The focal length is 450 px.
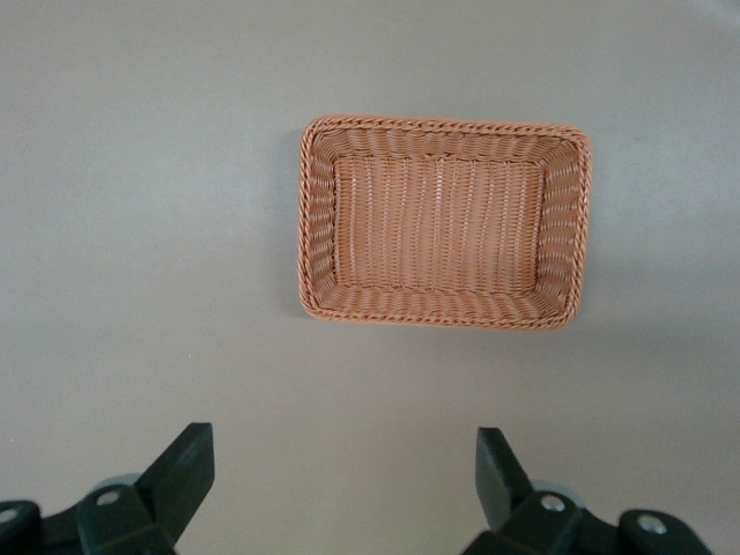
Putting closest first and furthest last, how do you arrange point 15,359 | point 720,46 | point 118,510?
1. point 118,510
2. point 720,46
3. point 15,359

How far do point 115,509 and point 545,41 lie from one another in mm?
645

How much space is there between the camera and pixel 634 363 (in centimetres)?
61.7

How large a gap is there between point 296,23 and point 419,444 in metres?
0.588

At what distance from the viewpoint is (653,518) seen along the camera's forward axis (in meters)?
0.097

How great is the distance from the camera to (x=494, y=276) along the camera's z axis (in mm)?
603

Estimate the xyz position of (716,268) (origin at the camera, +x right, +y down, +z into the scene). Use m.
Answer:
(0.461, -0.018, 0.597)

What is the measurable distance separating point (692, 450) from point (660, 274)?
260 millimetres

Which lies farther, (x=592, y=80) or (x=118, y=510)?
(x=592, y=80)

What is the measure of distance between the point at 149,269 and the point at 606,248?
62.0 centimetres

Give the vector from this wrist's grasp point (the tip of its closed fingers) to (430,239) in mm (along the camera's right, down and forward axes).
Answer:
(86, -119, 434)

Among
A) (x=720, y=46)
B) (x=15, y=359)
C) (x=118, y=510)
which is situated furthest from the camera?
(x=15, y=359)

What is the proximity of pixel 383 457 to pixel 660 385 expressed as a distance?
402mm

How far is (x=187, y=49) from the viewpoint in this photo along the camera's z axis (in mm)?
572

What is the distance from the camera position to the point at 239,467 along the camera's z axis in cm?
65.0

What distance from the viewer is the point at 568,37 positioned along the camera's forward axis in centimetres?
56.1

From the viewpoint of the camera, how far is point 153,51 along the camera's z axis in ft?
1.880

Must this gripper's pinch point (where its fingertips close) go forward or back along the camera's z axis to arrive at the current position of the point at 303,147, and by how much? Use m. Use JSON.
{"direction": "forward", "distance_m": 0.363}

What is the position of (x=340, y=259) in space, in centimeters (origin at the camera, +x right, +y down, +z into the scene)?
(-4.4, -3.1, 60.4)

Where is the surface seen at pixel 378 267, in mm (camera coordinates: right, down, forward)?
(7, -20, 605)

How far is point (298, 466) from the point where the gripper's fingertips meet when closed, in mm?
534

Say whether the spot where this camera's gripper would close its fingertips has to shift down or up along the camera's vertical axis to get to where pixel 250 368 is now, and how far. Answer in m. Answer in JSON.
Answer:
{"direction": "down", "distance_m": 0.058}

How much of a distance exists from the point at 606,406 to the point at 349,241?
0.427 meters

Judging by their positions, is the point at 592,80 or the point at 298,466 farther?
the point at 298,466

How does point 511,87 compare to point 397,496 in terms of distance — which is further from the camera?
point 397,496

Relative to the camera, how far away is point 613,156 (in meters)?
0.580

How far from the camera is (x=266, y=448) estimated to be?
2.116 feet
